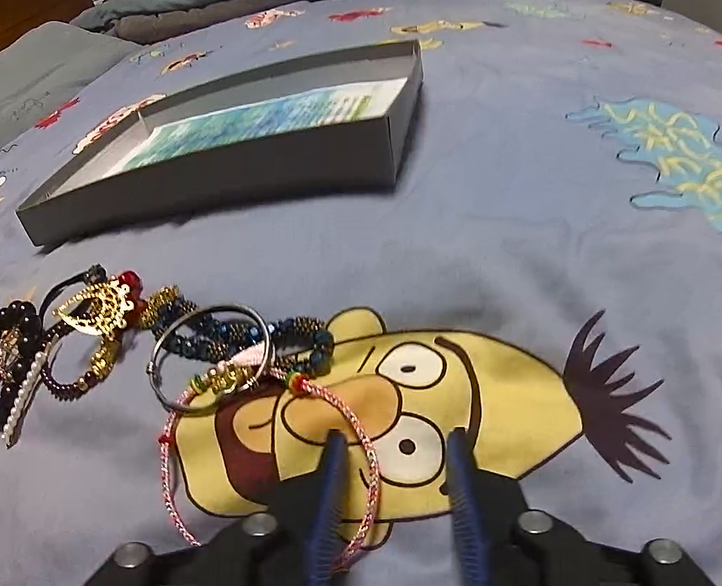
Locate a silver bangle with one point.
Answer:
(206,346)

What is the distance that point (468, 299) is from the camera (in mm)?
145

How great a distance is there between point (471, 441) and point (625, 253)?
98 millimetres

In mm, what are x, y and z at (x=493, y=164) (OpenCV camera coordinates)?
(65, -66, 204)

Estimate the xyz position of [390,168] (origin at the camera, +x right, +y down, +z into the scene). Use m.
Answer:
(0.013, -0.057, 0.192)

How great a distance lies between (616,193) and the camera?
0.176 m

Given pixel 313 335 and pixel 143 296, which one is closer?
pixel 313 335

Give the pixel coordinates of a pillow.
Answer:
(19,90)

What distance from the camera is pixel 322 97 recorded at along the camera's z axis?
330 millimetres

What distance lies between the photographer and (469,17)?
0.553m

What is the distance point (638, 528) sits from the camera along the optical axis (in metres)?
0.088

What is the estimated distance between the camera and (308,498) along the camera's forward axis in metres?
0.087

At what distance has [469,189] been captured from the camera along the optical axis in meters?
0.190

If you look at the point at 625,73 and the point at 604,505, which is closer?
the point at 604,505

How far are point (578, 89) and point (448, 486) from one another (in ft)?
1.011

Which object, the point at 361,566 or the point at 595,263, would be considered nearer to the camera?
the point at 361,566

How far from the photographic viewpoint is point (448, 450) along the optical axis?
11.0 cm

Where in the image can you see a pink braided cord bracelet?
(370, 446)

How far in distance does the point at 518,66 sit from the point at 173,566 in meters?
0.404

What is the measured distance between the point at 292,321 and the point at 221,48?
0.776 metres
